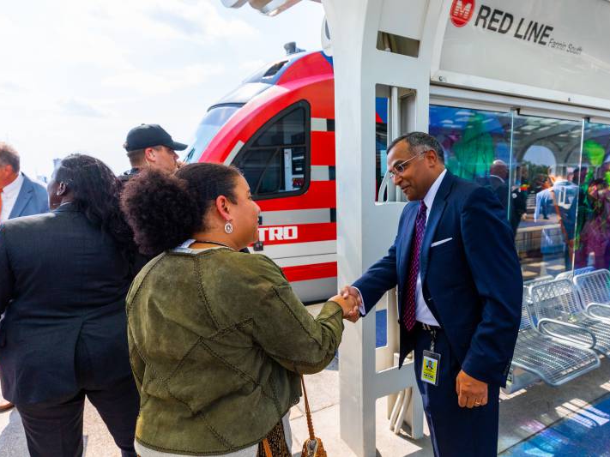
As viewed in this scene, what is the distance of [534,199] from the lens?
4.11 meters

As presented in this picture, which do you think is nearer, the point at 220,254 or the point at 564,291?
the point at 220,254

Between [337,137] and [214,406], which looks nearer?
[214,406]

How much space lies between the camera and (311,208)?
4929 mm

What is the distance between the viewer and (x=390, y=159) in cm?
185

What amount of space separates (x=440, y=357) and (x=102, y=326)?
145 centimetres

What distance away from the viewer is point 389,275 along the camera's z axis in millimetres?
2033

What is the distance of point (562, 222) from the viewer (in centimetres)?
446

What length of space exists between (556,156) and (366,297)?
3406mm

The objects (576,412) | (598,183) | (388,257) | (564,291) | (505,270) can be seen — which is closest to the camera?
(505,270)

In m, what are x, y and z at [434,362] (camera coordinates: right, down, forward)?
(0.56, 0.58, 1.72)

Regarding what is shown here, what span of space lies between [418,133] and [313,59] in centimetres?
366

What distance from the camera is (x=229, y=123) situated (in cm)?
469

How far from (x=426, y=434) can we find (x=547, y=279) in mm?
2410

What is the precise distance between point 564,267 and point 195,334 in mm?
4861

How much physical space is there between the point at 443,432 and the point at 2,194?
3543mm

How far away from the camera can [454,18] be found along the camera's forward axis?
2.71 m

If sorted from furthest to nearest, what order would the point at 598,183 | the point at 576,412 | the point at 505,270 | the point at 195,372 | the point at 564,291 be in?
the point at 598,183
the point at 564,291
the point at 576,412
the point at 505,270
the point at 195,372

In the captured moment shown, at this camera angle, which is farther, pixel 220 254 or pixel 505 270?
pixel 505 270

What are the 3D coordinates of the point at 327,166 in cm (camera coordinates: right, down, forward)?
(28, -78, 501)

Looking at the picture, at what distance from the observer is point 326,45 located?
2.80 metres

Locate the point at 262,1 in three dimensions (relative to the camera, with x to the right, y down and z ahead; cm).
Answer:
(-32, -169, 296)

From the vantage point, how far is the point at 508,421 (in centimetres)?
285
